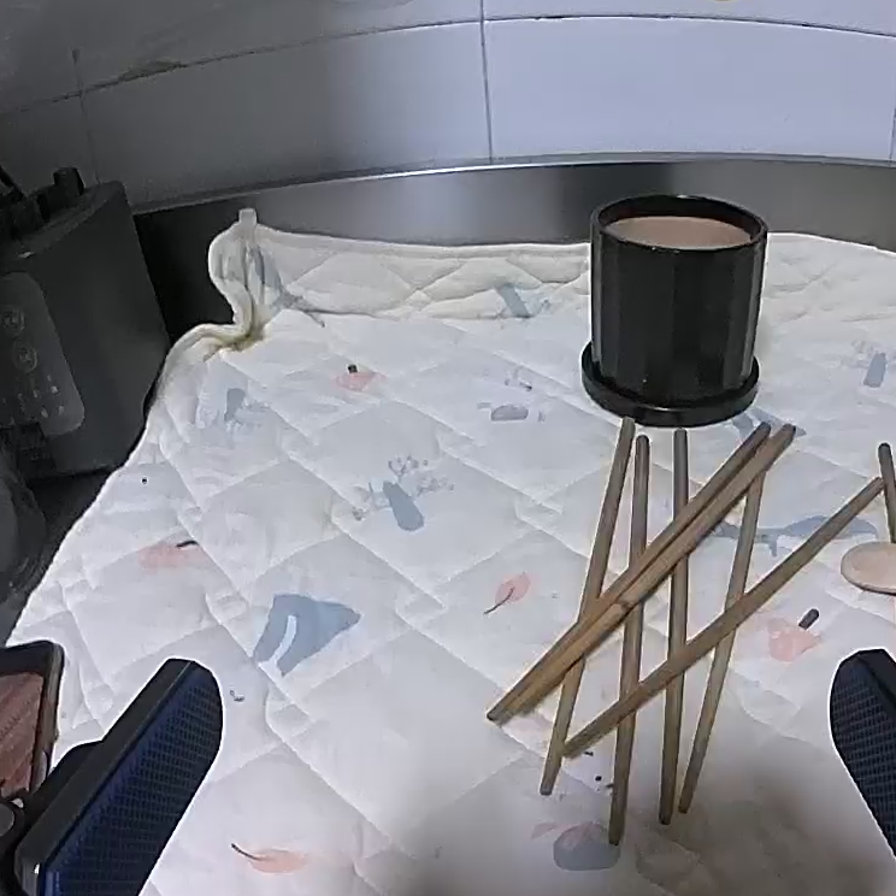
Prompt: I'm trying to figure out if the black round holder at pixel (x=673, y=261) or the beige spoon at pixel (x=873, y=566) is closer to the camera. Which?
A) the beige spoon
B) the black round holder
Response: A

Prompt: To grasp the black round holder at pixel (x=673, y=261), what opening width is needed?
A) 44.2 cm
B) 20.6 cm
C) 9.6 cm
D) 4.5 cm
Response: C

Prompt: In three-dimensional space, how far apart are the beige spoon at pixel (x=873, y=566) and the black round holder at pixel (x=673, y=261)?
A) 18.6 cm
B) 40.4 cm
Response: A

